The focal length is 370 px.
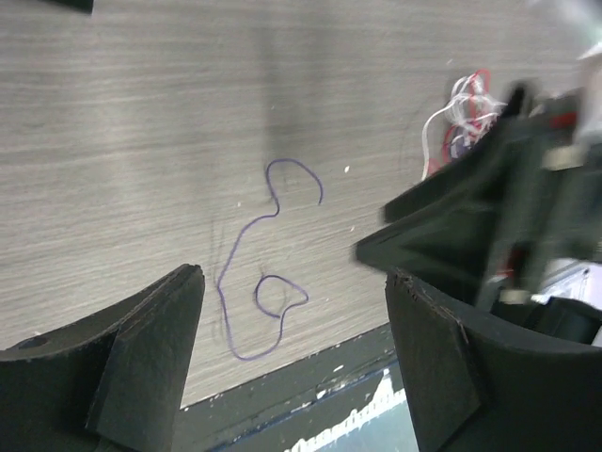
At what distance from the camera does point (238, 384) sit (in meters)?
0.352

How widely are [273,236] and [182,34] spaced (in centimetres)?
17.3

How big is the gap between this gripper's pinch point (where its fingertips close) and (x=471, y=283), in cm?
10.0

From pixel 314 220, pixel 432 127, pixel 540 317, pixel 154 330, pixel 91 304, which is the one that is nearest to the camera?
pixel 154 330

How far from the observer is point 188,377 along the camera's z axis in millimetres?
322

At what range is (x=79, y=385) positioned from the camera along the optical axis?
65mm

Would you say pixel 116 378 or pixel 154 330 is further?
pixel 154 330

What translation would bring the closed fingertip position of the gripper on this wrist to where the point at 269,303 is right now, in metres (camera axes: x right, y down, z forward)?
(-0.027, 0.053, 0.199)

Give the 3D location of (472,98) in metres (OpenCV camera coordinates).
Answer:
(0.199, -0.151, 0.427)

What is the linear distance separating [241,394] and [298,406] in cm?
7.6

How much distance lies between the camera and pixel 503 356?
65 millimetres

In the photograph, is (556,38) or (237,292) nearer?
(237,292)

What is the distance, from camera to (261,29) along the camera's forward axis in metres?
0.286

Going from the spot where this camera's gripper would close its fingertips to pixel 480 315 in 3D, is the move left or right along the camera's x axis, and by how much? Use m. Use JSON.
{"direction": "right", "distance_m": 0.048}

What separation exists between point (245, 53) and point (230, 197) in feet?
0.369

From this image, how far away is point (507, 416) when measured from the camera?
0.212 ft

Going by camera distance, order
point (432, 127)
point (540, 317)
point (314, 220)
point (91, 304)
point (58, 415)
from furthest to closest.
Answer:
1. point (540, 317)
2. point (432, 127)
3. point (314, 220)
4. point (91, 304)
5. point (58, 415)

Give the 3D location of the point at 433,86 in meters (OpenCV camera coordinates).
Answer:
(0.140, -0.152, 0.393)

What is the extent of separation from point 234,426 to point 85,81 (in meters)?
0.321

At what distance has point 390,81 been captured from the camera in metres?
0.362

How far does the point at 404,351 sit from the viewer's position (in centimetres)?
12.3

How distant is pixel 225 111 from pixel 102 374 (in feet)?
0.808

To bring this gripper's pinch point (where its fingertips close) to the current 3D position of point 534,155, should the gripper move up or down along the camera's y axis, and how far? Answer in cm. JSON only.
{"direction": "up", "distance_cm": 4.7}

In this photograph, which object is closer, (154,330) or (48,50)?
(154,330)

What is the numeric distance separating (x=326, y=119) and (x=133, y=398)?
0.292 m

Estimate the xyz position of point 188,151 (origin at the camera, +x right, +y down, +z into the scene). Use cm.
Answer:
(-8.6, -5.8, 27.9)

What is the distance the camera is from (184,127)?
274 millimetres
